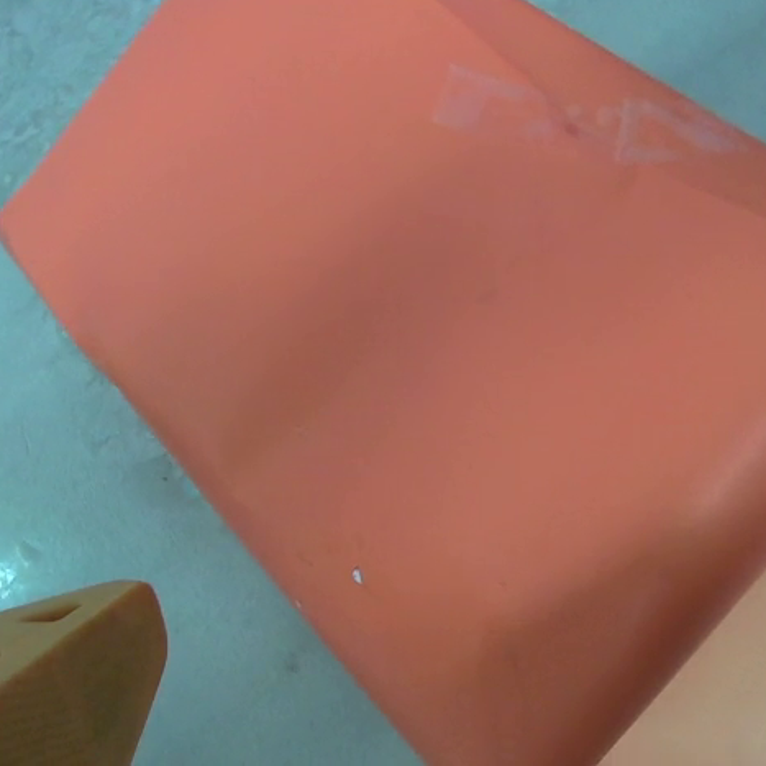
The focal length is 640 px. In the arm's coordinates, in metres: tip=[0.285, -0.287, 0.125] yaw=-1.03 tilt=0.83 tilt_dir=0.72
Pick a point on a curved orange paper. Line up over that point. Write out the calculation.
Curved orange paper: pixel (514, 387)
Where the gripper would land: (505, 603)
Gap right in the image ~ 0.002 m
Gap up in the image ~ 0.043 m
Image right, in the arm's axes = (cos(yaw), sin(yaw)) = (cos(-1.03), sin(-1.03)) = (0.515, -0.857)
Image up, in the arm's axes = (-sin(yaw), cos(yaw)) = (0.857, 0.515)
Move = gap right * image right + gap up * image up = 0.002 * (0.515, -0.857) + 0.043 * (0.857, 0.515) = (0.038, 0.020) m
New position = tip + move = (0.285, -0.287) + (0.038, 0.020) = (0.323, -0.267) m
Length of the move = sqrt(0.038**2 + 0.020**2) = 0.043 m
Lined up to begin with (within 0.02 m)? 0.043 >= 0.02, so no
